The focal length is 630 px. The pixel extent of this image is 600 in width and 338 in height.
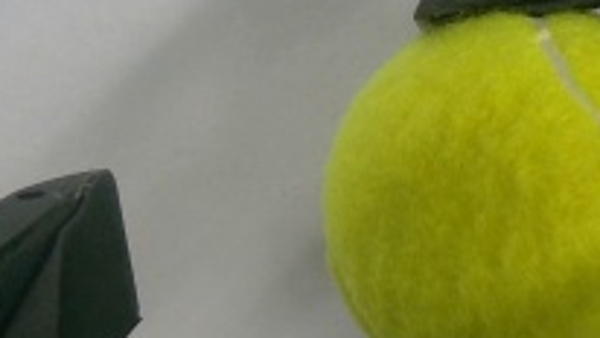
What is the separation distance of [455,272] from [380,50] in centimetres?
10.0

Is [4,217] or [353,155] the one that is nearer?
[4,217]

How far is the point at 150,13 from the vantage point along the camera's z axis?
0.169 meters

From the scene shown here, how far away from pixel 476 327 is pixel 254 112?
101 mm

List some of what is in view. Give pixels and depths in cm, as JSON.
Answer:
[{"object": "ball", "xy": [525, 202], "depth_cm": 8.5}]

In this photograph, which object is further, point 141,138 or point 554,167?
point 141,138

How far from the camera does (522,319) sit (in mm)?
87

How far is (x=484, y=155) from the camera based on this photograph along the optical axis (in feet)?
0.291

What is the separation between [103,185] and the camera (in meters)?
0.086

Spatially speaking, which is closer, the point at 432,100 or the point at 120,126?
the point at 432,100

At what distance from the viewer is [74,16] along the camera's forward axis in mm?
167

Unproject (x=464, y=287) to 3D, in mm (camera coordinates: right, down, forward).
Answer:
(24, 17, 90)

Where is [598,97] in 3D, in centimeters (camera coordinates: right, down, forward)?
(4.2, -1.0, 8.4)

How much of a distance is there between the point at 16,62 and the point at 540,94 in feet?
0.421

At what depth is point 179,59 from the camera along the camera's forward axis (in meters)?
0.171

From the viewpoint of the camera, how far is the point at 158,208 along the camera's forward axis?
175 millimetres

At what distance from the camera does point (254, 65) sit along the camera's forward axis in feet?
0.571

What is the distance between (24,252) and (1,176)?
10.8 cm
